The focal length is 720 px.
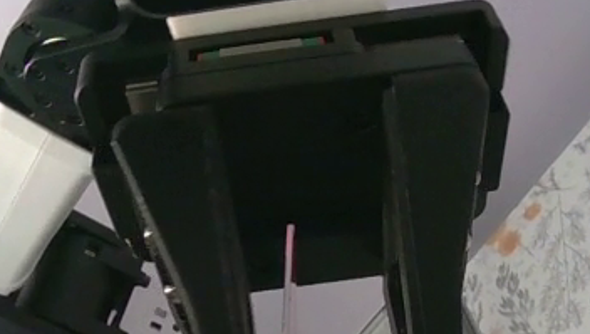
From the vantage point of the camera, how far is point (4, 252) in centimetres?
40.5

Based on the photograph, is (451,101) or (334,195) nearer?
(451,101)

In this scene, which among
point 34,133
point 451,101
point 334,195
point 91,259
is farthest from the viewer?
point 91,259

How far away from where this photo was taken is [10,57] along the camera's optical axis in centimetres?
27.2

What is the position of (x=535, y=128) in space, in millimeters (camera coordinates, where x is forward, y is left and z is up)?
(798, -261, 40)

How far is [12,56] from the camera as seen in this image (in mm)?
272

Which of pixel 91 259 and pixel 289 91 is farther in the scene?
pixel 91 259

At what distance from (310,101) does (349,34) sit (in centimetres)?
2.1

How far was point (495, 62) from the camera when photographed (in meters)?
0.171

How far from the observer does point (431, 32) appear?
17.2cm

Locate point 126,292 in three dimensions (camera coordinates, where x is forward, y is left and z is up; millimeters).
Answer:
(480, 115, -85)

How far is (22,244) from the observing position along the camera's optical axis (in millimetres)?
399

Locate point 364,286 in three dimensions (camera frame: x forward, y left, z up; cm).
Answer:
(87.3, -8.4, -14.6)

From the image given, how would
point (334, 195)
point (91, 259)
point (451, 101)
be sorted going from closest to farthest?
point (451, 101) < point (334, 195) < point (91, 259)

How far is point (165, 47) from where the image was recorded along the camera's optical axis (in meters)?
0.174

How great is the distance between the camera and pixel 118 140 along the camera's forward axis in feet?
0.476

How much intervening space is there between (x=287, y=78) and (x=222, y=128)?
18 millimetres

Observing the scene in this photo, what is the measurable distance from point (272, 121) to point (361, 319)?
0.768m

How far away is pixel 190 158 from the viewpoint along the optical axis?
143mm

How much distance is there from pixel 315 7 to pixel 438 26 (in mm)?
29

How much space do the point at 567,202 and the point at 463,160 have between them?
59.9 centimetres

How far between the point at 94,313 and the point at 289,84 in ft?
1.174
